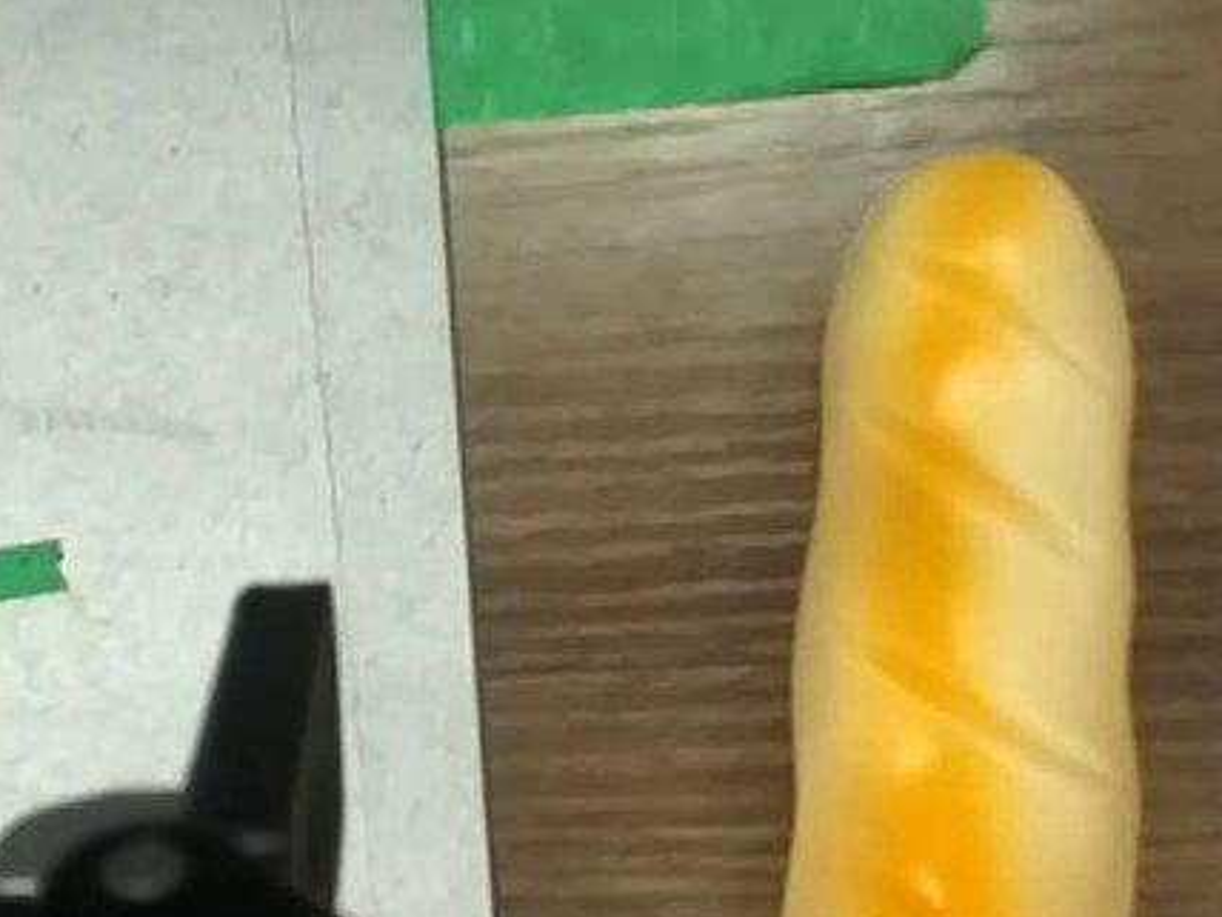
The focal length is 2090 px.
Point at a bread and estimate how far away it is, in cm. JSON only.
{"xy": [963, 615], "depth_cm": 19.5}
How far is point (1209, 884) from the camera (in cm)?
22.4
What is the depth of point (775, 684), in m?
0.230
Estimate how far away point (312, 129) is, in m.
0.962
